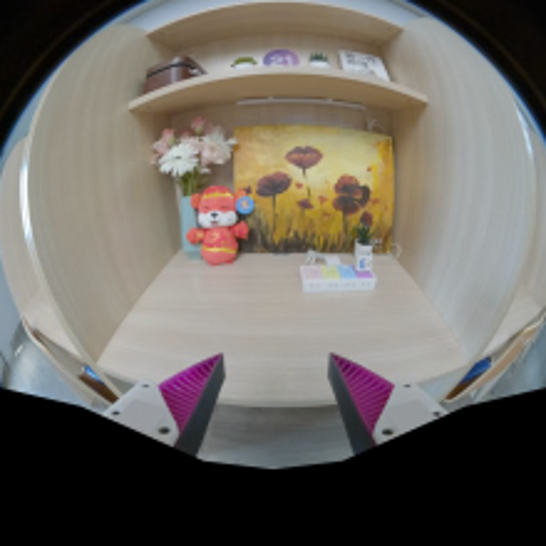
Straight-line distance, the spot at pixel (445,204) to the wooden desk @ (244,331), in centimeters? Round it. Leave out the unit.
52
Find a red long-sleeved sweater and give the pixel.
Red long-sleeved sweater not found.
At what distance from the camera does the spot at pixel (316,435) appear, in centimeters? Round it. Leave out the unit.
80
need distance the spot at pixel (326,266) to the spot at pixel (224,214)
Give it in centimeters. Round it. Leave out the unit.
30
